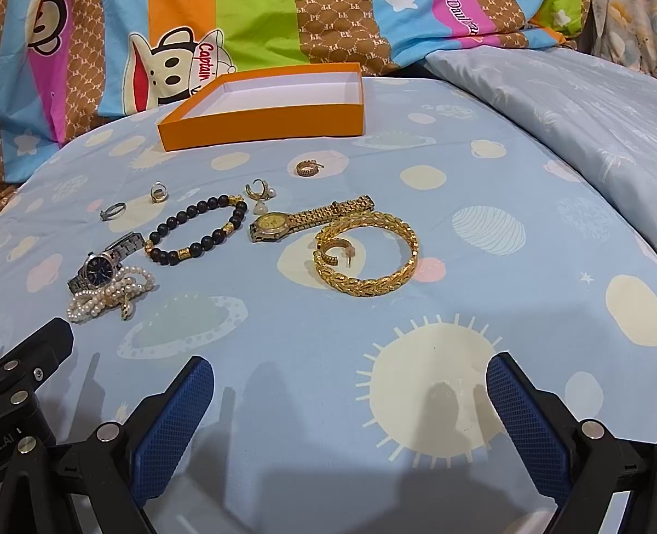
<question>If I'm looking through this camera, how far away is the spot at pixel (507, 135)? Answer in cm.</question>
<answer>~29.4 cm</answer>
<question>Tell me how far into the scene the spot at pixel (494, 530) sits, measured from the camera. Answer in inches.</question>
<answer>~3.3 in</answer>
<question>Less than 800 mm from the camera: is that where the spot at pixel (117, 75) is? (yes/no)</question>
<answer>yes</answer>
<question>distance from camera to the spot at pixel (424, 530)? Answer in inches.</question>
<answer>~3.5 in</answer>
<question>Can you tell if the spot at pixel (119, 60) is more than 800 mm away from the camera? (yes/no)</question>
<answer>no</answer>
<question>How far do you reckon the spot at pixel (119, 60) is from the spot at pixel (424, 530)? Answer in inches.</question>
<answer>~29.2 in</answer>
